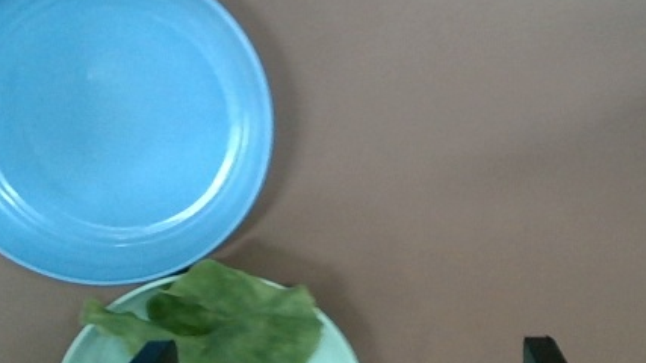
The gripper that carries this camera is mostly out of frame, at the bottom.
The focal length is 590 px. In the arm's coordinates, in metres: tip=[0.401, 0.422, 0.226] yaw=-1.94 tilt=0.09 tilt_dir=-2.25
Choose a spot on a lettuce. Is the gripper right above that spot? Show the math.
Lettuce: pixel (223, 327)
Going straight down, the gripper lands at: (342, 175)
Gap right in the picture ≈ -0.078 m
Gap up in the picture ≈ -0.092 m
Picture right, in the arm's axes = (cos(yaw), sin(yaw)) = (cos(-1.94), sin(-1.94)) = (-0.361, -0.933)
Picture up, in the arm's axes = (-sin(yaw), cos(yaw)) = (0.933, -0.361)
Move = gap right × picture right + gap up × picture up = -0.078 × (-0.361, -0.933) + (-0.092) × (0.933, -0.361) = (-0.058, 0.106) m
Target = tip + move = (0.401, 0.422) + (-0.058, 0.106) = (0.343, 0.528) m
Length of the move = √((-0.058)² + 0.106²) = 0.121 m
Lined up (within 0.02 m)? 0.121 ≥ 0.02, so no
